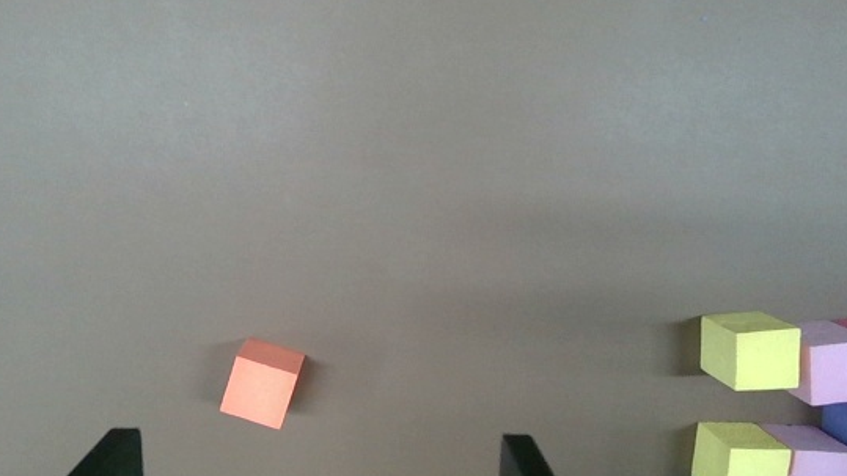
Does the orange-red cube near column 266, row 369 stay within the width that fits between gripper fingers opened to 40 millimetres? -> no
in this photo, which way does the orange-red cube near column 266, row 369 have to slide to end up at the yellow block near column 751, row 351: right or left? -> right
With the orange-red cube near column 266, row 369 as reference, answer right or left: where is the pink block near column 824, row 465 in the image? -> right
In image coordinates, must the yellow block near column 751, row 351 move up or down to reach the pink block near column 824, row 465? -> down
Which vertical direction in the image is the pink block near column 824, row 465 from the orange-red cube near column 266, row 369? Answer up or down. -> down
